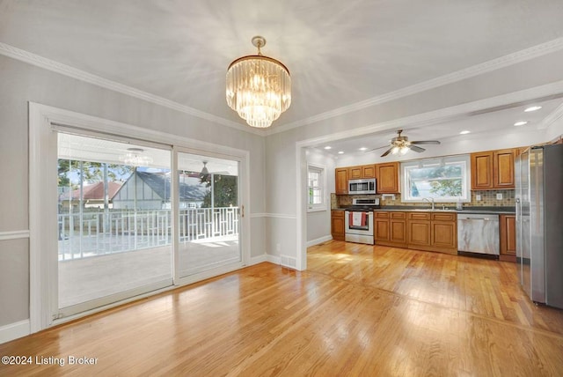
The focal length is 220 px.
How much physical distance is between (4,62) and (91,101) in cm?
62

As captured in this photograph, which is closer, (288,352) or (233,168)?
(288,352)

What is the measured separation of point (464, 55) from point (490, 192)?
422 centimetres

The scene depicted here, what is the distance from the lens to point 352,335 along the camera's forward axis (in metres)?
2.02

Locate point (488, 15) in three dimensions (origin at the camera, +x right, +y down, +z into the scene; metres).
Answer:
(1.55, -1.30, 1.67)

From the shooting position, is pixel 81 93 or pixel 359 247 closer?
pixel 81 93

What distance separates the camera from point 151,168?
3324mm

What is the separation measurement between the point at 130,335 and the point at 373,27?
3403mm

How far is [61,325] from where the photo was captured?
2.22 meters

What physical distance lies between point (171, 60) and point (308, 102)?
5.83 feet

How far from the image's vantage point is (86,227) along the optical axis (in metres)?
3.38

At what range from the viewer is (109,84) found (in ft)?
8.41

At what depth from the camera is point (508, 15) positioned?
167 cm

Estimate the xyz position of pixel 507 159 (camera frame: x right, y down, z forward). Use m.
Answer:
(4.59, -0.58, 4.52)

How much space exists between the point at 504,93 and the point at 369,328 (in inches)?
105

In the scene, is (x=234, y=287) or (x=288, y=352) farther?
(x=234, y=287)

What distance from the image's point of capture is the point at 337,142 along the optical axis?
3588mm

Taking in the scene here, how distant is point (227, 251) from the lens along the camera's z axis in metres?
4.45

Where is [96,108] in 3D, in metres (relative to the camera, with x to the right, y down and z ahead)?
(-2.09, -0.90, 2.50)

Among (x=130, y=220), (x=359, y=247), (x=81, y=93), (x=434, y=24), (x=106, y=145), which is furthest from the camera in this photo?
(x=359, y=247)

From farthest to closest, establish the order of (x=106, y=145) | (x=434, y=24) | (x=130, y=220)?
(x=130, y=220), (x=106, y=145), (x=434, y=24)

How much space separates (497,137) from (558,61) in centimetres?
344

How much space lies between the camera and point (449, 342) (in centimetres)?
191
